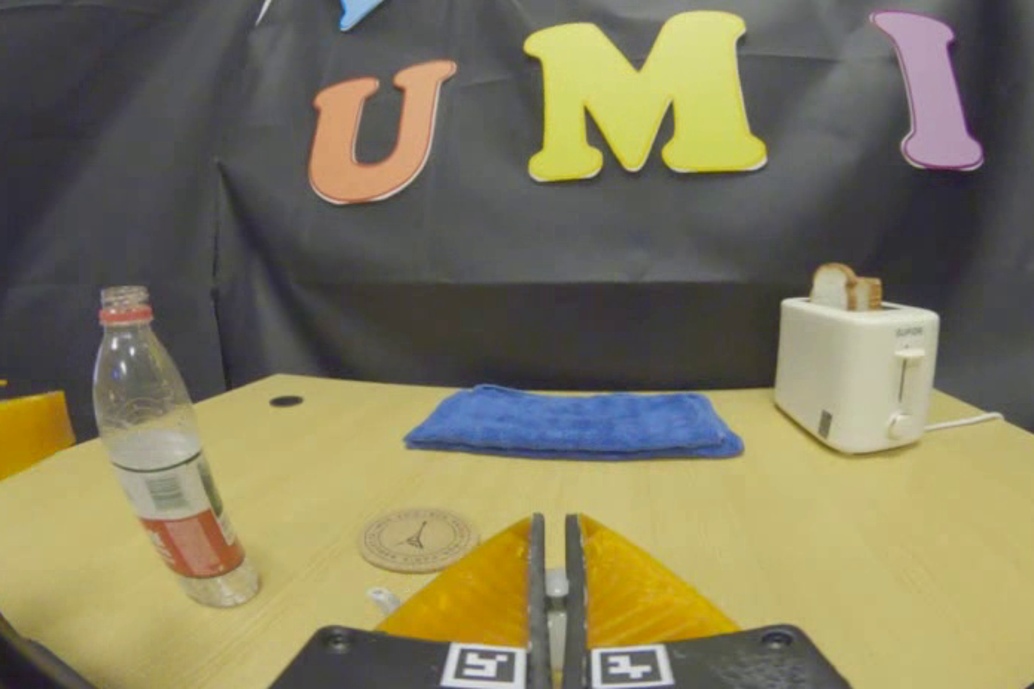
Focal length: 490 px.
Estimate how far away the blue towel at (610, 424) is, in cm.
54.4
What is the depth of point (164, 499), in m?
0.19
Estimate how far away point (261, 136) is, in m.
0.78
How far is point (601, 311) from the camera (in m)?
0.69
